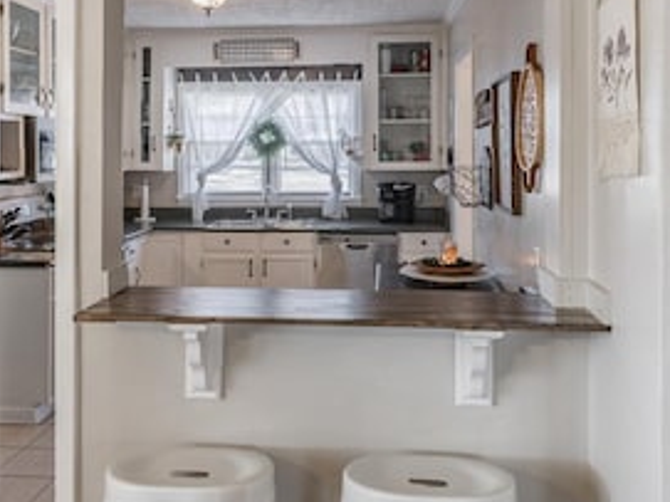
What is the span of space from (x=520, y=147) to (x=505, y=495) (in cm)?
147

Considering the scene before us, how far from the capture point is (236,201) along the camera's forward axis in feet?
21.6

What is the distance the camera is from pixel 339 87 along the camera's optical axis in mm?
6419

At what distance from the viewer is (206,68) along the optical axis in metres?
6.50

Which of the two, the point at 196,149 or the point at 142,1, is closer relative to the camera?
the point at 142,1

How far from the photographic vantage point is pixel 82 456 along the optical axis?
7.10 feet

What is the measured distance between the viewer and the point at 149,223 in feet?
20.6

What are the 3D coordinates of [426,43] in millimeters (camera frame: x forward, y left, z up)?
(6249, -641, 1462)

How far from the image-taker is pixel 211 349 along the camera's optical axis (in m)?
2.09

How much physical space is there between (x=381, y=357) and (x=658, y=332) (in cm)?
74

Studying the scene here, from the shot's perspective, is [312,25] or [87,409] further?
[312,25]

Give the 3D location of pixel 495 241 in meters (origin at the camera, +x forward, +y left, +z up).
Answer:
(4.04, -0.73, 0.04)

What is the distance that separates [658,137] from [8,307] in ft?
12.6

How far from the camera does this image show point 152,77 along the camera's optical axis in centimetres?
648

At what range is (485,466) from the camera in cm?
194

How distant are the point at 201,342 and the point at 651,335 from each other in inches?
39.4

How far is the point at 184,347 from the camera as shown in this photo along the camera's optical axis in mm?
2140

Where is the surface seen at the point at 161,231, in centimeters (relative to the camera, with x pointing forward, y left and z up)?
(606, 120, 14)

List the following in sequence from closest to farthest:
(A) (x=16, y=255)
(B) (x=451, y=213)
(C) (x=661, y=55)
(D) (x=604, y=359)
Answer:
(C) (x=661, y=55)
(D) (x=604, y=359)
(A) (x=16, y=255)
(B) (x=451, y=213)

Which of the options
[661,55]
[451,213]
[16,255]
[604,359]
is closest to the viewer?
[661,55]

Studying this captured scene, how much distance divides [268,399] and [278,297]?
26cm

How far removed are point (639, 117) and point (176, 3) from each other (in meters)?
4.35

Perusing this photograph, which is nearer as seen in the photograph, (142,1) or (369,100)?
(142,1)
